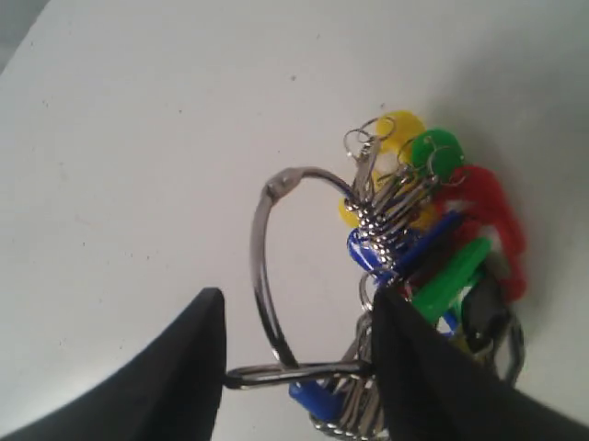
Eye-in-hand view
- how far away is the spot at pixel (134, 208) from the camera in this shot
(A) 322 millimetres (B) 177 millimetres
- A
- At what distance from the camera does the spot at pixel (94, 191) appear?
(A) 84 millimetres (B) 169 millimetres (C) 42 millimetres (D) 340 millimetres
- D
- Need to know if the spot at pixel (272, 117) is further from the camera than the spot at pixel (373, 220).
(A) Yes (B) No
- A
- what is distance between the spot at pixel (272, 117) and the spot at pixel (373, 220)
(A) 201 millimetres (B) 139 millimetres (C) 97 millimetres
- C
